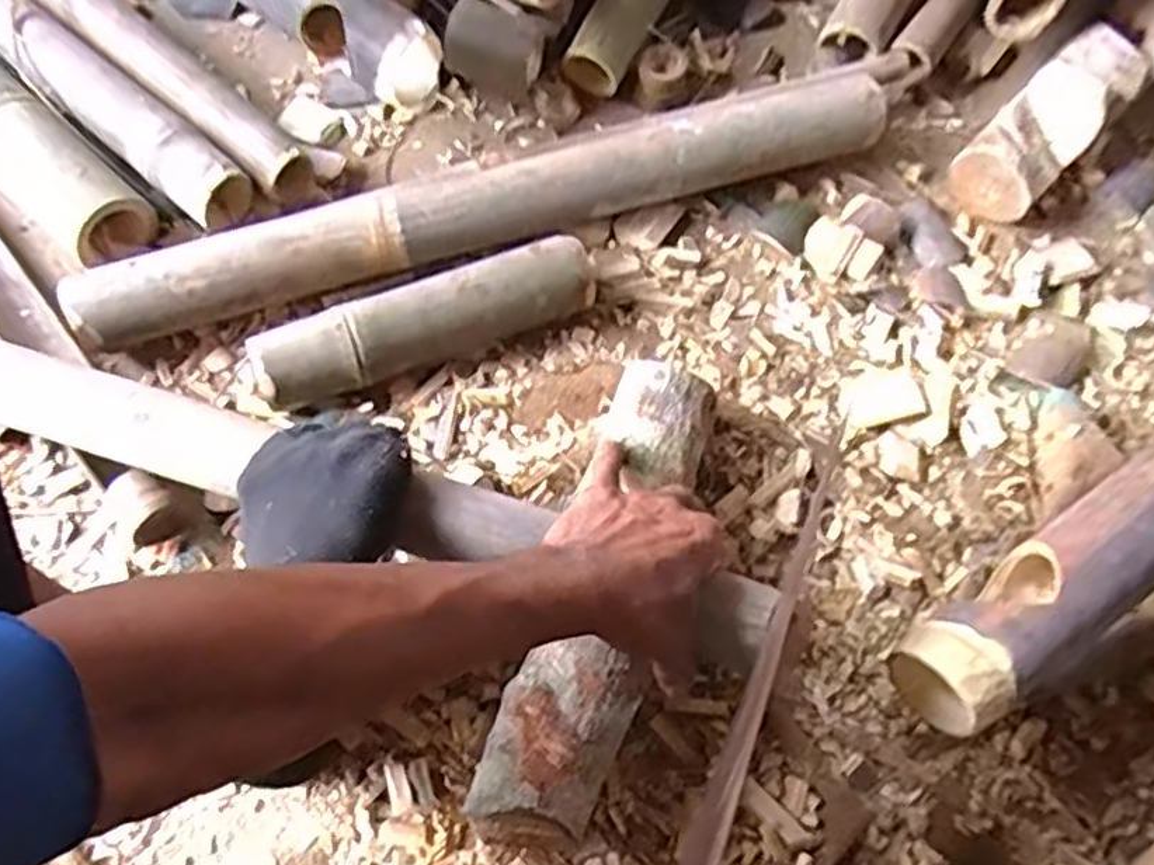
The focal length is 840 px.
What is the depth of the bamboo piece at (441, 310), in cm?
64.7
